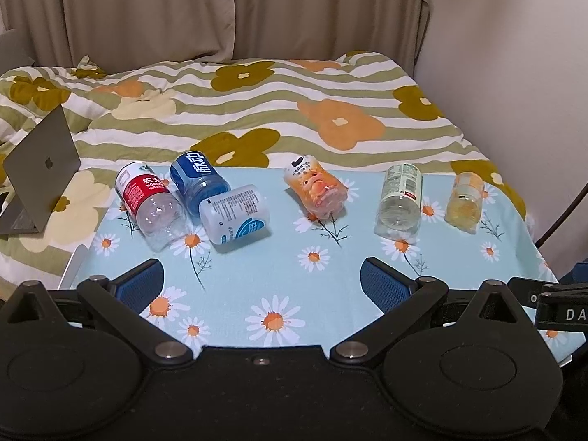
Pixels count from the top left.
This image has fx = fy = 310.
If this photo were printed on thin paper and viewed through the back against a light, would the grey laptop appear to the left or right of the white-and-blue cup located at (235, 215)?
right
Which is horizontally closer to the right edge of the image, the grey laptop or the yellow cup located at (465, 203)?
the yellow cup
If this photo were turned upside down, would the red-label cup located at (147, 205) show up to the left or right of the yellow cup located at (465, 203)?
right
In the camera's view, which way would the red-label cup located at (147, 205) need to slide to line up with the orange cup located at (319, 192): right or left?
right
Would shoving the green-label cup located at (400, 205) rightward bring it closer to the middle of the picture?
no
